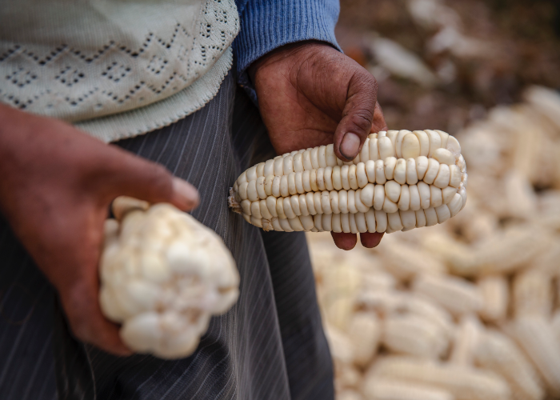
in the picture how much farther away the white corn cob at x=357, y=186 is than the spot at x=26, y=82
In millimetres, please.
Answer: 86 mm
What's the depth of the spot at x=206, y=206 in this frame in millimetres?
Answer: 368 mm
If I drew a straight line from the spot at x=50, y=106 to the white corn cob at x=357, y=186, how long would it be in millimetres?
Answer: 190 mm
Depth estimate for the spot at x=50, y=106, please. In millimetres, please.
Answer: 312 mm
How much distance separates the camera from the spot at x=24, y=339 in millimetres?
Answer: 308 mm
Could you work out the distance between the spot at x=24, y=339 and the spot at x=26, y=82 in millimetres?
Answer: 129 mm
